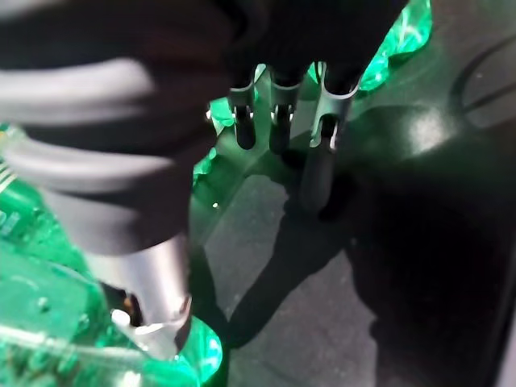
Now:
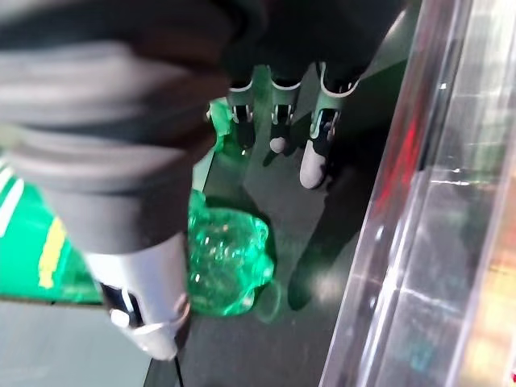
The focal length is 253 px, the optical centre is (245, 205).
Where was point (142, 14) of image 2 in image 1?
on the gripper
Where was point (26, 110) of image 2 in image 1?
on the gripper
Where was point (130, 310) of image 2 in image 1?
on the gripper
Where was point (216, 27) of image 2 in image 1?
on the gripper
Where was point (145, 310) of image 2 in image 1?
on the gripper
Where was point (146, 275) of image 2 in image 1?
on the gripper
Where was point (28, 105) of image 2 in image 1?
on the gripper
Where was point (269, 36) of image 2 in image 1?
on the gripper
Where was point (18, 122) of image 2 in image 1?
on the gripper
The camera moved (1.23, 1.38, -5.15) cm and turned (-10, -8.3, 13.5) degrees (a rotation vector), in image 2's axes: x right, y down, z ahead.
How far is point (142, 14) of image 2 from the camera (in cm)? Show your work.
Match in image 1: it moves with the camera, so can't triangulate
Depth ≈ 3.8 cm
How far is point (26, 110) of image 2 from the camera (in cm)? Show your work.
Match in image 1: it moves with the camera, so can't triangulate
Depth ≈ 4.2 cm
